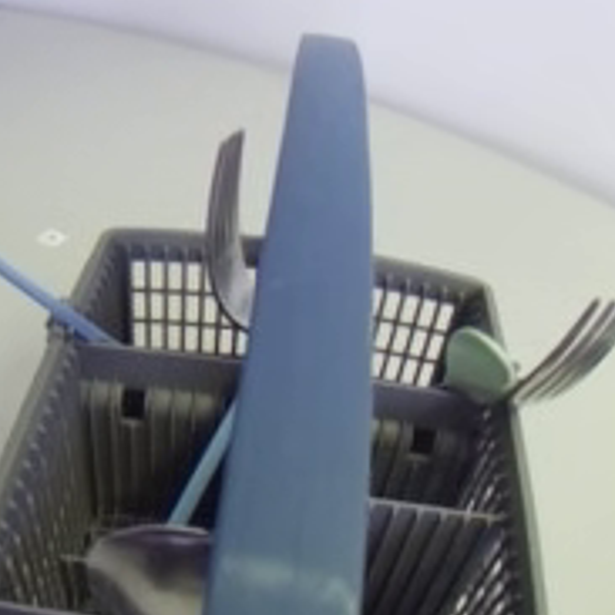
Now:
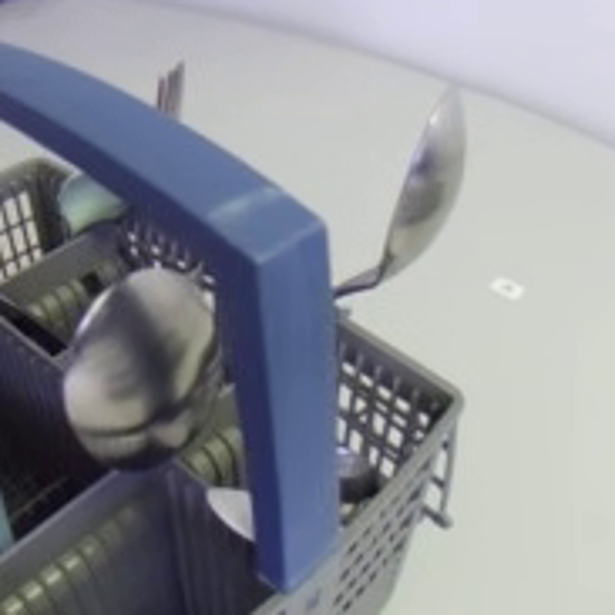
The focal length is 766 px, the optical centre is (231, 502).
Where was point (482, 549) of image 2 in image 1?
hidden
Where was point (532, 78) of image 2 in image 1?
[436, 94]
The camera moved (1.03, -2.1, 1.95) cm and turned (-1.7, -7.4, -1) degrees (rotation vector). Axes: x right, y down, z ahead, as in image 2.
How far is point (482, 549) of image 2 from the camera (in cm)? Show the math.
Match in image 1: hidden, so can't triangulate
Depth ≈ 32.0 cm
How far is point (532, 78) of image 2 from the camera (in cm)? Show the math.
Match in image 1: (436, 94)
Lens distortion: too large to triangulate
Depth ≈ 56.4 cm
